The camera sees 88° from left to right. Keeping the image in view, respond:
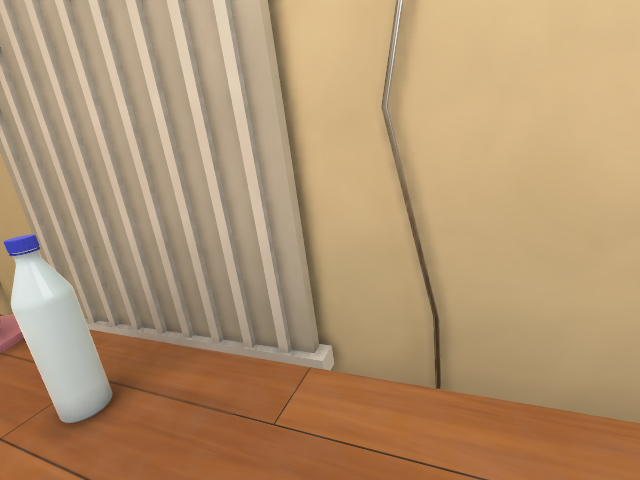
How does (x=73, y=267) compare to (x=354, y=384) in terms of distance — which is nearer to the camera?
(x=354, y=384)

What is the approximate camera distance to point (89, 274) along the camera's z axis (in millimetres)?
1414

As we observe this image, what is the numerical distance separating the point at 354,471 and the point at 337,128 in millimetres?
755

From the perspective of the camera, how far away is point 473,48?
713mm

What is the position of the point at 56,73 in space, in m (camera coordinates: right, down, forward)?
(-0.868, -0.548, 1.096)

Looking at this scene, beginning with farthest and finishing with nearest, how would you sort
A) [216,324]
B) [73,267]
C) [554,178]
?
[73,267], [216,324], [554,178]

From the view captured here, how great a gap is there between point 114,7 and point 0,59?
1.971 feet

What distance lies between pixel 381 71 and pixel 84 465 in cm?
89.5

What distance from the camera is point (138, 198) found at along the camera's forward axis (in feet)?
3.79

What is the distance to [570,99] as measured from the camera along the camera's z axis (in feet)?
2.22

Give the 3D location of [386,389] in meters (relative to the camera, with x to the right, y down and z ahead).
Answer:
(0.092, 0.207, 0.461)

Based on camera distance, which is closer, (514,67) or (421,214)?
(514,67)

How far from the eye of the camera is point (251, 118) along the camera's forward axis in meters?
0.89

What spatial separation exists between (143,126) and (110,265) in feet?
2.02

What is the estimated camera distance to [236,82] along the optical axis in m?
0.85

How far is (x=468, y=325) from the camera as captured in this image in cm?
91.1

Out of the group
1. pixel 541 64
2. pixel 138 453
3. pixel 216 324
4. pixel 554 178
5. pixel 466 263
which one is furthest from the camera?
pixel 216 324

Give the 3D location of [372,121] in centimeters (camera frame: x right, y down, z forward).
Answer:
(13.3, -29.9, 84.0)

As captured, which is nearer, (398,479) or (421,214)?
(398,479)

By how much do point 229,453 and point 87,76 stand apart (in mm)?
1188

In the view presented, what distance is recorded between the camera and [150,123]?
3.378ft

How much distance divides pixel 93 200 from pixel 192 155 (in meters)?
0.51

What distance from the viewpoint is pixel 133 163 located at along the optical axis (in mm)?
1111
